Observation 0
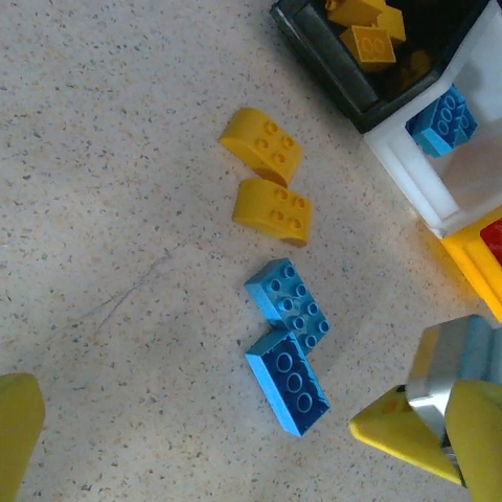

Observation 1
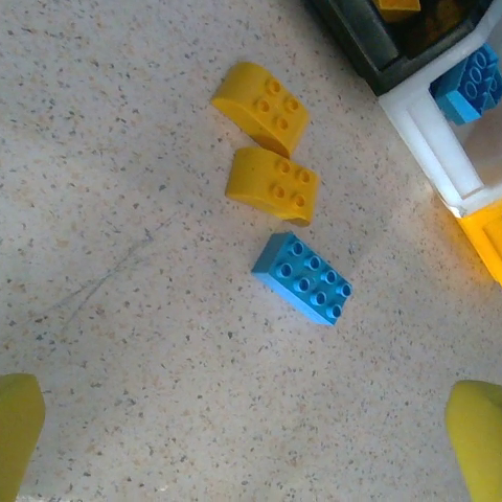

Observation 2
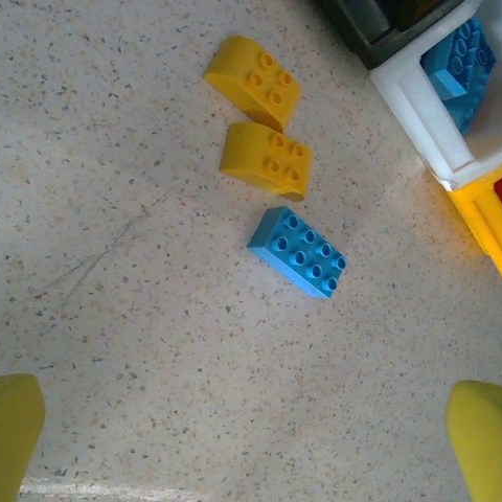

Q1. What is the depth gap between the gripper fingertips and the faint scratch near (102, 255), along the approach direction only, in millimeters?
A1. About 121 millimeters.

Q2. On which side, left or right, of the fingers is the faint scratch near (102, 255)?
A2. Left.

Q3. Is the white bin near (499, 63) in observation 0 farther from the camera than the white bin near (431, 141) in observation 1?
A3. Yep.

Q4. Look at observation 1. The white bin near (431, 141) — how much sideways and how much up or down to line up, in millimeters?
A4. 136 millimeters to the right, 9 millimeters up.

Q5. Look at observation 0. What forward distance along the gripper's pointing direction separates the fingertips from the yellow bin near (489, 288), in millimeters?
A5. About 260 millimeters.

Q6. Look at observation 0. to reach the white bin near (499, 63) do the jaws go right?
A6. Yep.

